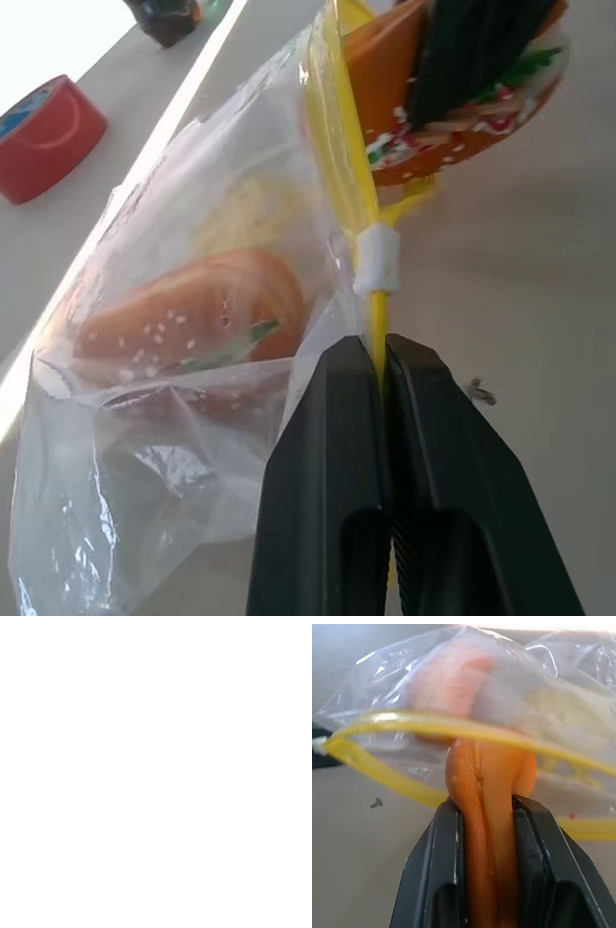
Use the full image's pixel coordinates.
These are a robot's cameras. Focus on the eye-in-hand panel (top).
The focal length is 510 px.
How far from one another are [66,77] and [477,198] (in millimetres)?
431

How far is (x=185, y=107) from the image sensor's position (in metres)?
0.410

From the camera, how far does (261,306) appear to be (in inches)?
5.67

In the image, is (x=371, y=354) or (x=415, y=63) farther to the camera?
(x=415, y=63)

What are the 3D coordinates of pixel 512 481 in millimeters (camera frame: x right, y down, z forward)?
(26, 22, 63)

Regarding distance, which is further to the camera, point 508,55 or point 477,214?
point 477,214

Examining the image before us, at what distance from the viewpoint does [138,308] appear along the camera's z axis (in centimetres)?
16.5

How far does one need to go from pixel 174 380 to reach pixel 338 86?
91mm

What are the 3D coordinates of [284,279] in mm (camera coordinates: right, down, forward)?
(-7, -8, 146)

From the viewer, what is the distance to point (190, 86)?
1.440 feet

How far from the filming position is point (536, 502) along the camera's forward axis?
0.061m

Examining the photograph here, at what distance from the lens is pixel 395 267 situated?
99 mm

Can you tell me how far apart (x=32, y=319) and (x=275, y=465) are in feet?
0.925

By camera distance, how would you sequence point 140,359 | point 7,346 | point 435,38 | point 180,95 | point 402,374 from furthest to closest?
point 180,95
point 7,346
point 140,359
point 435,38
point 402,374

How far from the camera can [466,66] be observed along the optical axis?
0.127 metres

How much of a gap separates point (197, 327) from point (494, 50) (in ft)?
0.357

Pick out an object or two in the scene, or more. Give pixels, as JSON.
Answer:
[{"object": "clear plastic bag", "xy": [170, 386]}]

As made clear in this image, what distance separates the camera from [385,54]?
0.421 ft
